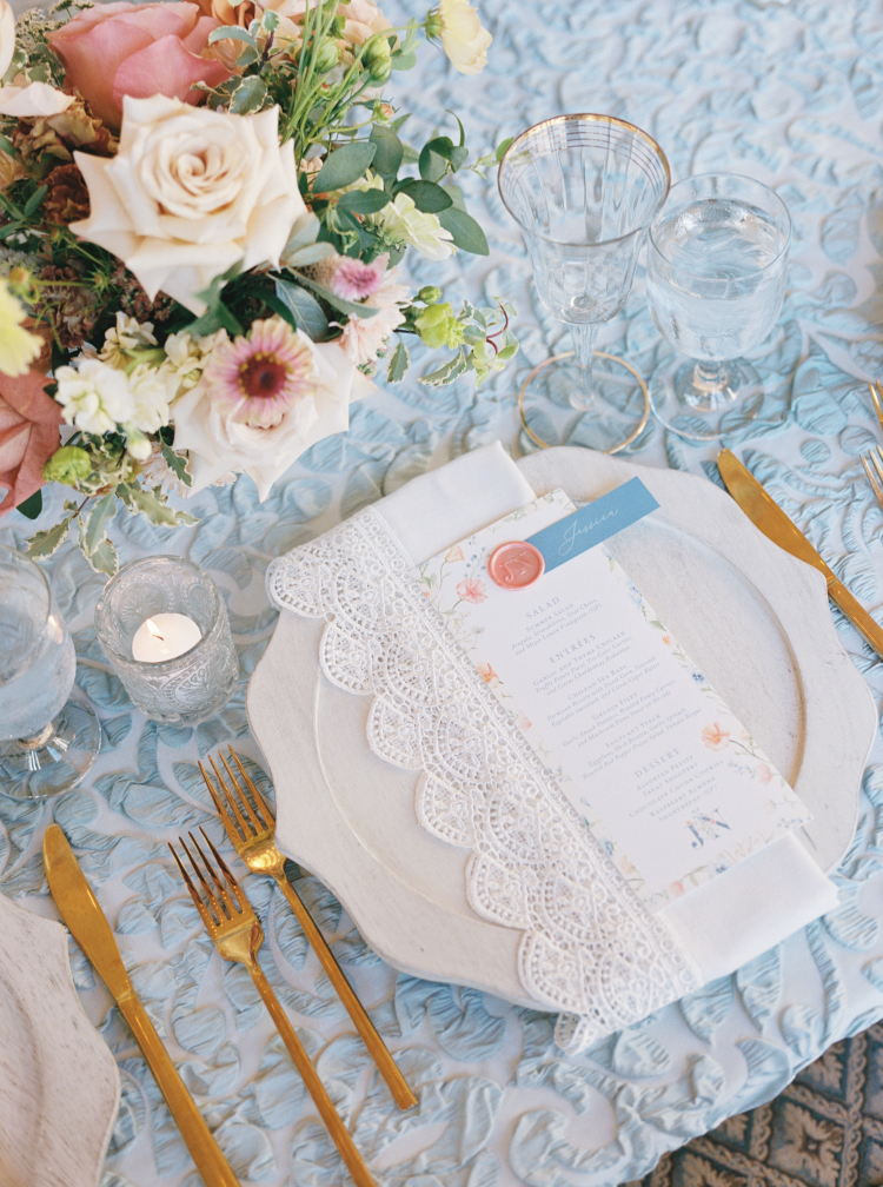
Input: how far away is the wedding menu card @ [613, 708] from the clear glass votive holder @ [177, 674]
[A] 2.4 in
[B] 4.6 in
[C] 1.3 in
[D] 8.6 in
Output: [D] 8.6 in
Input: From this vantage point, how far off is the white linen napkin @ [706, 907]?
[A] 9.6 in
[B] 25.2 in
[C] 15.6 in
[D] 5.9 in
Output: [B] 25.2 in
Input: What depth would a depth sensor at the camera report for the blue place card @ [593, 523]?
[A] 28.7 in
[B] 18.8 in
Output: [A] 28.7 in
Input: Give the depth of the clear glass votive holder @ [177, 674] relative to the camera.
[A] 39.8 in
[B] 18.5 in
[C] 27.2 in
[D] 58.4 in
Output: [C] 27.2 in
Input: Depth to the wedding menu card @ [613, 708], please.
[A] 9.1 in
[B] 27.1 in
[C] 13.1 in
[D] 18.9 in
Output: [B] 27.1 in
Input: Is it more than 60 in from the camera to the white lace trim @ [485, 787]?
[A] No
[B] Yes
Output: [A] No
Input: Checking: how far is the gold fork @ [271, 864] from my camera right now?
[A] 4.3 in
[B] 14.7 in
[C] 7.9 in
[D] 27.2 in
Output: [D] 27.2 in
